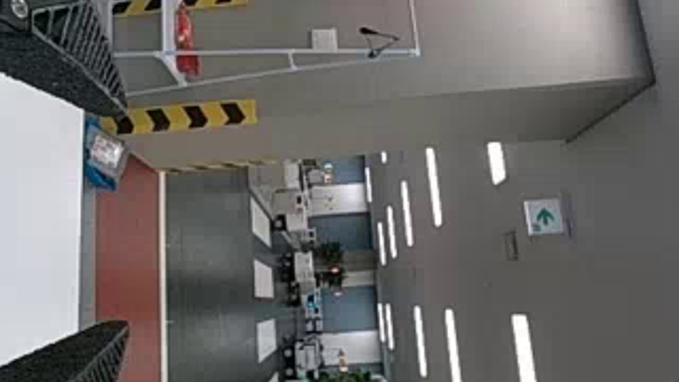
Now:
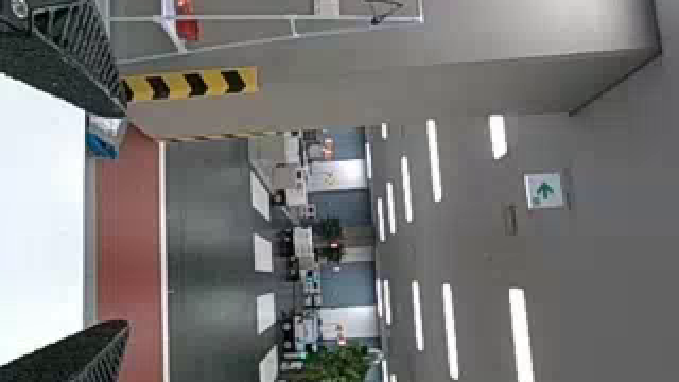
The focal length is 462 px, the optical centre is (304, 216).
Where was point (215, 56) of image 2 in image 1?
[215, 88]
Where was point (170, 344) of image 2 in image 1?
[170, 375]
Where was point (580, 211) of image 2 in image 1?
[580, 237]
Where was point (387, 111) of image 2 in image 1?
[385, 141]
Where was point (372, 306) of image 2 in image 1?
[374, 331]
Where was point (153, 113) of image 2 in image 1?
[154, 144]
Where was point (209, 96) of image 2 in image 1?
[208, 128]
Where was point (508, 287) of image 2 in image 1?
[510, 313]
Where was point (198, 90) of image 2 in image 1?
[198, 122]
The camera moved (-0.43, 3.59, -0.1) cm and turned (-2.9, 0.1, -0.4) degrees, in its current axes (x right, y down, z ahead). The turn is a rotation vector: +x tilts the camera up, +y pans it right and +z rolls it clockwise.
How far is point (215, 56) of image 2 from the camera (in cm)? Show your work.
Match in image 1: (215, 88)
Lens distortion: small
With the camera's turn undone = (215, 88) rotated by (2.9, -0.1, 0.4) degrees = (214, 62)
Shift in y = 62 - 56 = 6 px, too small to triangulate
Estimated depth: about 225.4 cm
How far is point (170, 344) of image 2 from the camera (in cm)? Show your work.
Match in image 1: (170, 375)
Lens distortion: small
With the camera's turn undone = (170, 375) rotated by (2.9, -0.1, 0.4) degrees = (170, 348)
Shift in y = 348 - 344 = 4 px, too small to triangulate
Estimated depth: about 329.0 cm
